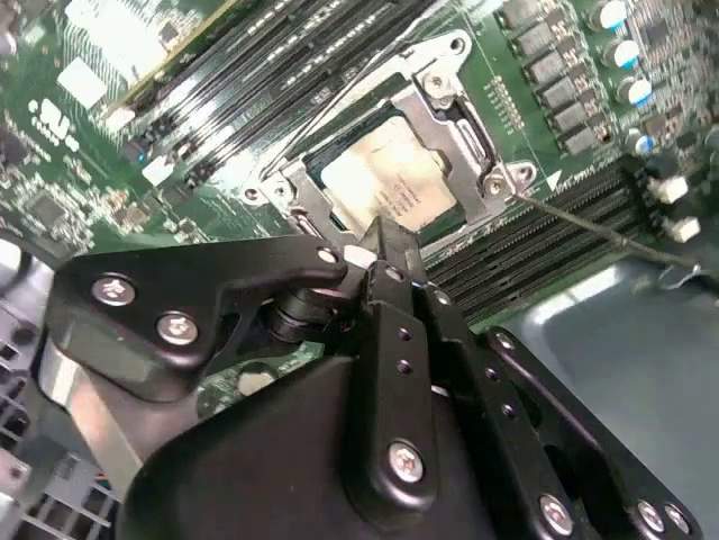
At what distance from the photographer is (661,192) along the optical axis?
0.543 feet

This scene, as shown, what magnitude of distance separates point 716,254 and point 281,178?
17.6 cm

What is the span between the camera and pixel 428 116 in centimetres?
15.7

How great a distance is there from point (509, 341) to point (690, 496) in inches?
2.82

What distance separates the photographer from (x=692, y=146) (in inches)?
6.83

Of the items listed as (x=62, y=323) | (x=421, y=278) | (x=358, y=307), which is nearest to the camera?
(x=62, y=323)

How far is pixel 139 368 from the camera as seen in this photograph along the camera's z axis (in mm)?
67

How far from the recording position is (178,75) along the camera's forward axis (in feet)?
0.503

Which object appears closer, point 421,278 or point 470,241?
point 421,278

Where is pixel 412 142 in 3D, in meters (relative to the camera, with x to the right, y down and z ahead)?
(0.020, -0.046, 0.163)

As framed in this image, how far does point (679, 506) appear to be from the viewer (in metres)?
0.088

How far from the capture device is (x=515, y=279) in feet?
0.664

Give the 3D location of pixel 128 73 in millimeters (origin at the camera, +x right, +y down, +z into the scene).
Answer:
(-82, -69, 157)

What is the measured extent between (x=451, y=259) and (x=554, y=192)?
0.050 meters

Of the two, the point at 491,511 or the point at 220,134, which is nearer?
the point at 491,511

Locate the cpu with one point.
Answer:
[387, 185]

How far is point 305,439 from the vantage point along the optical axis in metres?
0.069

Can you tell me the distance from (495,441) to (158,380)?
5.7 centimetres
